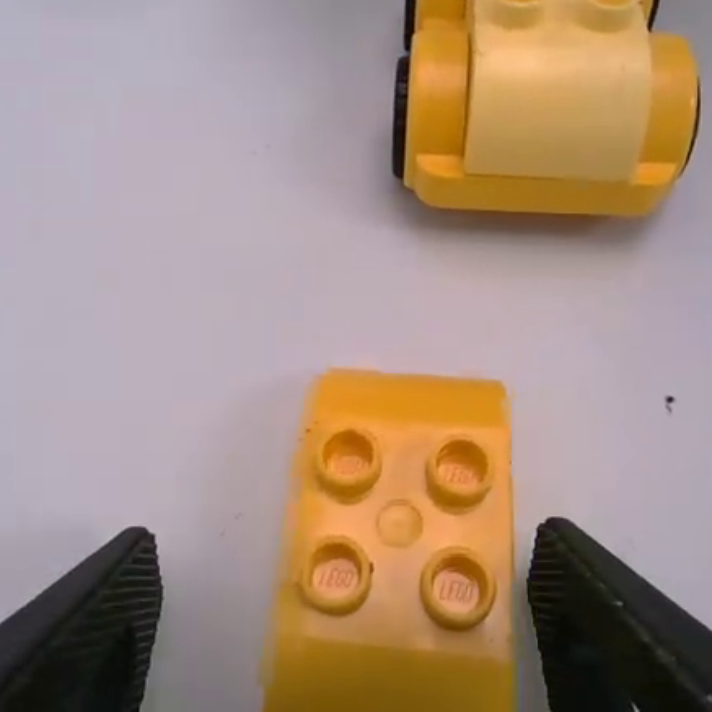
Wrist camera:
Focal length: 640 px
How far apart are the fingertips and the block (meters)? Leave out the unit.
0.011
